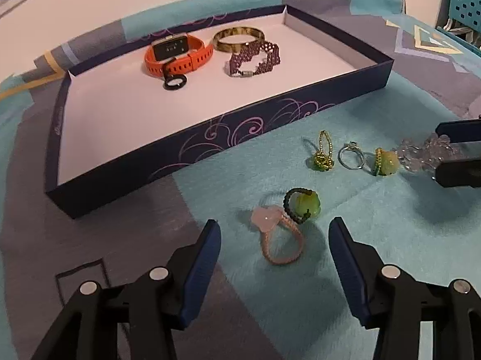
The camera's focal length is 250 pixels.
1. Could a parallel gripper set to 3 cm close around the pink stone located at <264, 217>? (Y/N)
Y.
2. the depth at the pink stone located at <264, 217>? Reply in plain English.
The estimated depth of the pink stone located at <264, 217> from the camera is 13.7 cm.
